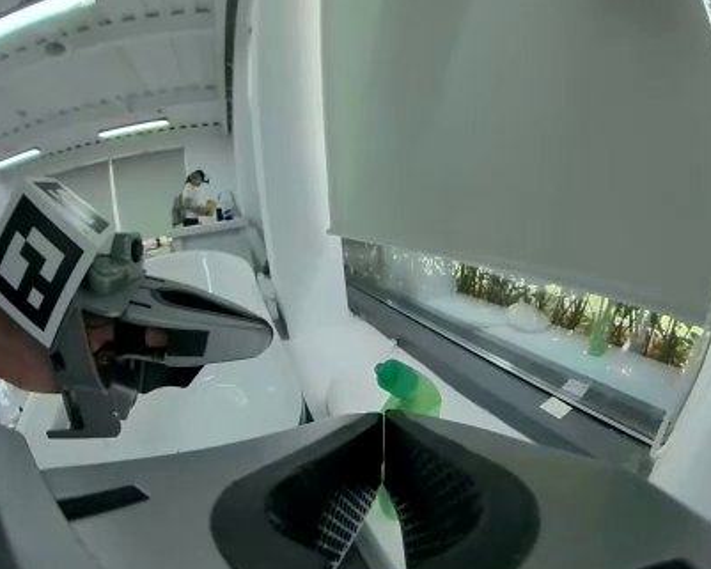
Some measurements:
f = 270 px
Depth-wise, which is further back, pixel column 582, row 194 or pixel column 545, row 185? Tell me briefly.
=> Probably pixel column 545, row 185.
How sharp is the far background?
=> The far background looks soft and lacks fine detail.
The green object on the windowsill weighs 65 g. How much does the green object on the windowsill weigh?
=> 65 g
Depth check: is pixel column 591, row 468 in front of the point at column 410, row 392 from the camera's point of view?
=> yes
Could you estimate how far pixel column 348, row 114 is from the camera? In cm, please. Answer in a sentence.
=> It's 54.6 cm away.
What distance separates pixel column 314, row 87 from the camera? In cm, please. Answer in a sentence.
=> That's 68.2 cm.
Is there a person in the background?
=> Yes, there is.
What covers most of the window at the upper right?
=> It is a pale grey roller blind.
